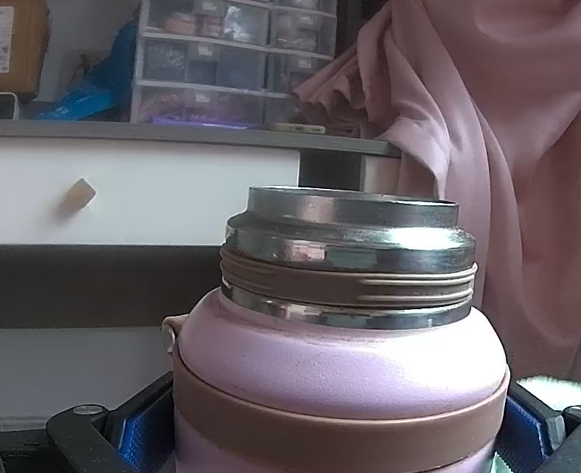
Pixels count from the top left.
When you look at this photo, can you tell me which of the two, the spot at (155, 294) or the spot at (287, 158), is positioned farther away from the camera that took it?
The spot at (155, 294)
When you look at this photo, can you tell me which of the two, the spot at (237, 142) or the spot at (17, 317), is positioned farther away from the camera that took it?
The spot at (17, 317)
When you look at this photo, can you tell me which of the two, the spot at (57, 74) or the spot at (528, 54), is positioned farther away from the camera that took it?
The spot at (57, 74)
